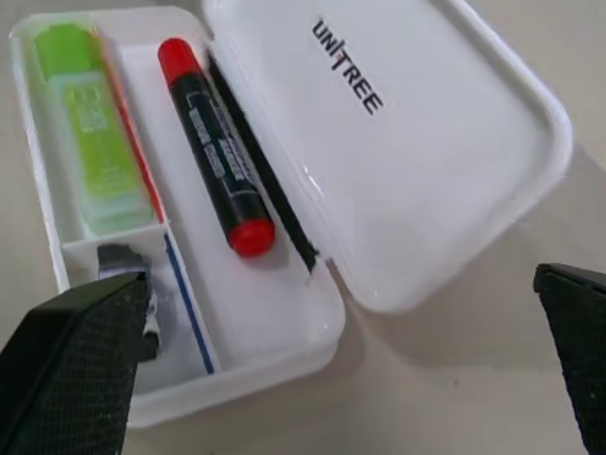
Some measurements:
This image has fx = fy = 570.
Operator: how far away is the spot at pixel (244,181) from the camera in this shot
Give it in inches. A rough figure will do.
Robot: ~9 in.
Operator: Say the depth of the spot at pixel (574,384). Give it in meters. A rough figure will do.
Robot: ~0.09 m.
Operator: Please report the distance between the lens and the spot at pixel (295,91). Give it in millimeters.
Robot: ~244 mm.
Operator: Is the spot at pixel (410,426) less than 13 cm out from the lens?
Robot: Nope.
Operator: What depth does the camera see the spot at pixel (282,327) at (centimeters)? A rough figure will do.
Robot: ~20 cm.
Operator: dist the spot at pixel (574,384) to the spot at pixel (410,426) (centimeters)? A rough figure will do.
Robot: ~10 cm.
